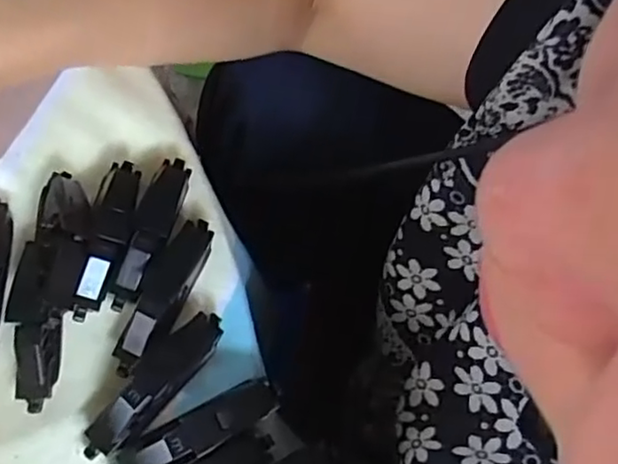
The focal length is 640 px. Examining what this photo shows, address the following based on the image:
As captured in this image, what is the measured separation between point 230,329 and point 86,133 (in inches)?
5.15

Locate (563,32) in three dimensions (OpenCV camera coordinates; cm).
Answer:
(9.9, -7.8, 25.5)

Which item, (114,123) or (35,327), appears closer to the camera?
(35,327)

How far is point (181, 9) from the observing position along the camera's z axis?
0.323 metres

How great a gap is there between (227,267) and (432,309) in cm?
12.7

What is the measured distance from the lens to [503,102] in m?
0.283

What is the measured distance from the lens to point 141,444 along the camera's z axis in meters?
0.280

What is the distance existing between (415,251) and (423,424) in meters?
0.092

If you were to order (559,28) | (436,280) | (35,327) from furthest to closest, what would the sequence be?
(436,280) > (35,327) > (559,28)

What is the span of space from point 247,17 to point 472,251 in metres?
0.176

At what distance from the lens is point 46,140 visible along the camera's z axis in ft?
1.072

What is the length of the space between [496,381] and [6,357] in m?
0.235

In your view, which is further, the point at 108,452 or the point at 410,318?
the point at 410,318

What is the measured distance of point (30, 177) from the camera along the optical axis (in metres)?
0.321

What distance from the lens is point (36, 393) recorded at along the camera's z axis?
283 mm

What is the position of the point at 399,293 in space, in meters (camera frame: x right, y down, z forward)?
(0.052, 0.036, 0.379)

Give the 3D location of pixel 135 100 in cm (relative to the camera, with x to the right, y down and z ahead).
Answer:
(-9.6, -7.2, 34.2)

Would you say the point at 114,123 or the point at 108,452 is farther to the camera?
the point at 114,123

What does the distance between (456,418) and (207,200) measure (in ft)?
0.555

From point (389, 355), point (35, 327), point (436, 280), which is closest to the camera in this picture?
point (35, 327)

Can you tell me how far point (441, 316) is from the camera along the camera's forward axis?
0.374m

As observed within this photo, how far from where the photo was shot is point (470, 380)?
1.084 ft

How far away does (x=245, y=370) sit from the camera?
30.4cm
